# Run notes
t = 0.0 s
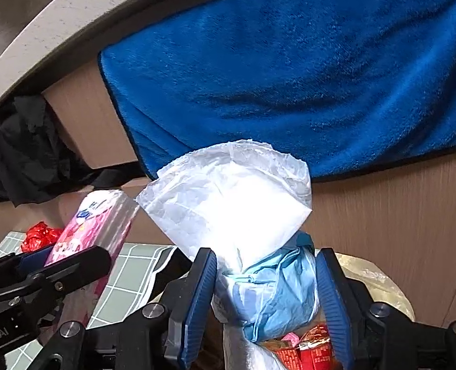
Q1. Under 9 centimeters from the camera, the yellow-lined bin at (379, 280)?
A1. No

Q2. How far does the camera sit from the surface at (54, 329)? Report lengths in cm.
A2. 13 centimeters

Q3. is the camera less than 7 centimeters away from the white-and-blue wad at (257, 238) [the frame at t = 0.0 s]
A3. No

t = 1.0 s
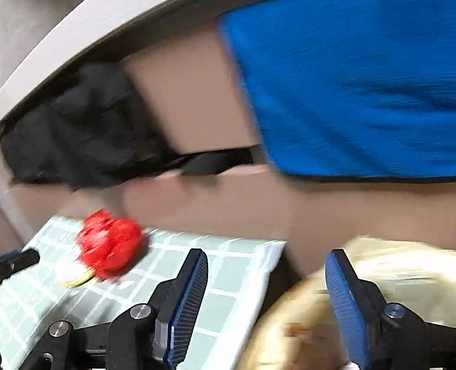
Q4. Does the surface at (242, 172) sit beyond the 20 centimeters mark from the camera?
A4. Yes

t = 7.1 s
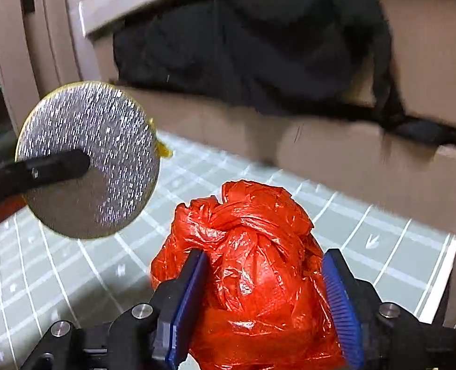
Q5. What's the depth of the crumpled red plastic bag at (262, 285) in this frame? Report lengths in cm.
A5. 10 centimeters

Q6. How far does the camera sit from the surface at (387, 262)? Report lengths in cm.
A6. 24 centimeters

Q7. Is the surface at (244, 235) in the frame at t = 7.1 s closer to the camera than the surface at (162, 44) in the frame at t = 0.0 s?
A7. Yes

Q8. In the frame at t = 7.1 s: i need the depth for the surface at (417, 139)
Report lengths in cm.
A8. 24 centimeters

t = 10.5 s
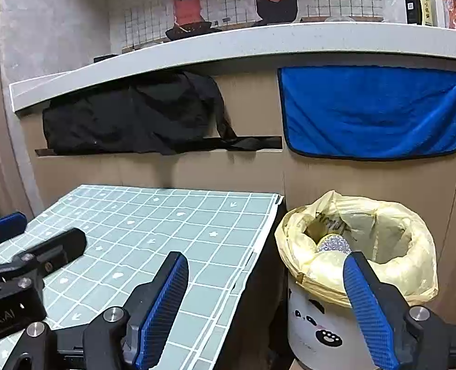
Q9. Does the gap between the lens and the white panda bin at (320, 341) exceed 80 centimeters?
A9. No

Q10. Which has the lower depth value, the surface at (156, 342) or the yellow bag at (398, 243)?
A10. The surface at (156, 342)

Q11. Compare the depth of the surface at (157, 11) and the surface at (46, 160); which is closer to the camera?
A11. The surface at (46, 160)

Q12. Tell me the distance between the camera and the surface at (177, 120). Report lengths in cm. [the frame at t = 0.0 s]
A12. 26 centimeters

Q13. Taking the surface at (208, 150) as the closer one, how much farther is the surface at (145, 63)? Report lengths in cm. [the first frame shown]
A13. 11 centimeters

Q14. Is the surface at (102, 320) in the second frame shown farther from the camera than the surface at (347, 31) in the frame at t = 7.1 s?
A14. Yes

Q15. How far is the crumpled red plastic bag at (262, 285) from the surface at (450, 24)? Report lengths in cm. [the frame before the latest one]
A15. 26 centimeters

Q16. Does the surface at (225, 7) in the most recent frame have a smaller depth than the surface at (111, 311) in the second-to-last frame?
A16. No

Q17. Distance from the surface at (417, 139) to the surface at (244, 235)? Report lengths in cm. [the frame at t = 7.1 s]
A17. 23 centimeters

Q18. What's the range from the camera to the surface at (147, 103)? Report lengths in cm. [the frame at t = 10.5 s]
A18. 62 centimeters

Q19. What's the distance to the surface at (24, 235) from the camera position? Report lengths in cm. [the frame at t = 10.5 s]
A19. 56 centimeters

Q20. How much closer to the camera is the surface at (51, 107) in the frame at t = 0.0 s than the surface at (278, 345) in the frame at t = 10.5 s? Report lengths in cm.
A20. 23 centimeters

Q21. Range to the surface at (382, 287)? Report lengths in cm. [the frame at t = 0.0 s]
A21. 21 centimeters

